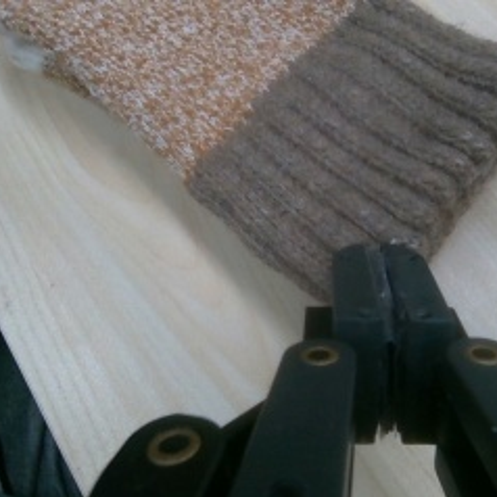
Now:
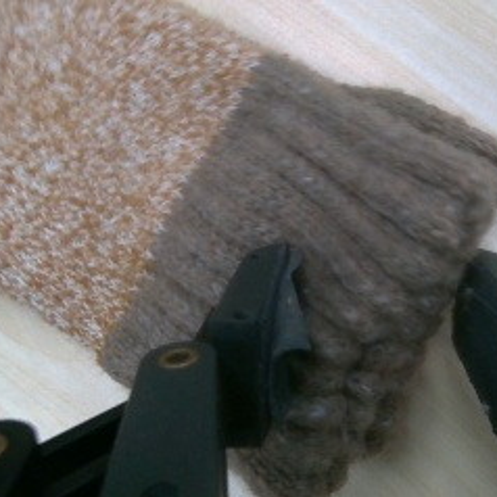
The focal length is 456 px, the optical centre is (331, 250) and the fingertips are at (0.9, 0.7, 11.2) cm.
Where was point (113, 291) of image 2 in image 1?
[211, 126]
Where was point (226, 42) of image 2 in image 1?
out of view
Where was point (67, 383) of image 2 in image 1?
[138, 221]
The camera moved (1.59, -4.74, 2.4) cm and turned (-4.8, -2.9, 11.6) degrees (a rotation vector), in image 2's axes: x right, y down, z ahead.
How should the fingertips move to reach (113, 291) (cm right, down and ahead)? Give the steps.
Same point in image 1: (211, 126)
Lens distortion: small
Without the rotation = (211, 126) rotated by (4.8, 2.9, -11.6) degrees = (206, 111)
Parallax in y = 111 − 291 = -180 px
Pixels from centre = 111 − 250 = -139 px
Depth = (focal length × move down − pixels from centre × move ahead) / parallax = (456 × (-4.74) − (-139) × 2.4) / (-180) = (-2161.44 − (-333.6)) / (-180) = -1827.84 / (-180) = 10.2 cm
Right of the camera = (x − centre x) × depth / focal length = (113 − 331) × 10.2 / 456 = -4.9 cm
Down from the camera = (y − centre y) × depth / focal length = (291 − 250) × 10.2 / 456 = 0.9 cm
From the fingertips = (right, down, depth) − fingertips = (-4.9, 0.9, 10.2) − (0.9, 0.7, 11.2) = (-5.8, 0.2, -1.0) cm
Between the fingers? no
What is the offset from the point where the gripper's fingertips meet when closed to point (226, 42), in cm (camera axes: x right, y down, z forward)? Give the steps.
Same point in image 1: out of view, so can't triangulate
Depth ≈ 11.6 cm
Right of the camera = (x − centre x) × depth / focal length = (226 − 331) × 11.6 / 456 = -2.7 cm
Down from the camera = (y − centre y) × depth / focal length = (42 − 250) × 11.6 / 456 = -5.3 cm
From the fingertips = (right, down, depth) − fingertips = (-2.7, -5.3, 11.6) − (0.9, 0.7, 11.2) = (-3.6, -6.0, 0.4) cm
Between the fingers? no
